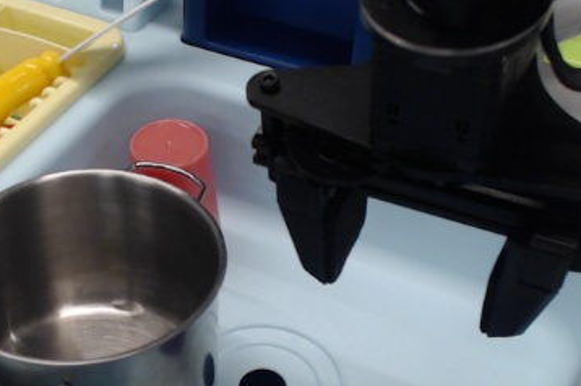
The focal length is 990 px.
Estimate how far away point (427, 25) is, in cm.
20.0
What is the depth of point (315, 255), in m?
0.289
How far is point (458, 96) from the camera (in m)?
0.217
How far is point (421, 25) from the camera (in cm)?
20.1
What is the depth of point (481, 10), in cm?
19.5
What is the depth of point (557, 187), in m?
0.229
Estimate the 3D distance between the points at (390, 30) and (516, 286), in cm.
8.7
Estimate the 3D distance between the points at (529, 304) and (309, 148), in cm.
7.1
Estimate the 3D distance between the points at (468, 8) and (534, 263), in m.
0.078
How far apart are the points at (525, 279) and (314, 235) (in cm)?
5.9
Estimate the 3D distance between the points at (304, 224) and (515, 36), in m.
0.093
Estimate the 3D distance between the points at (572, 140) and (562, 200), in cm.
1.5
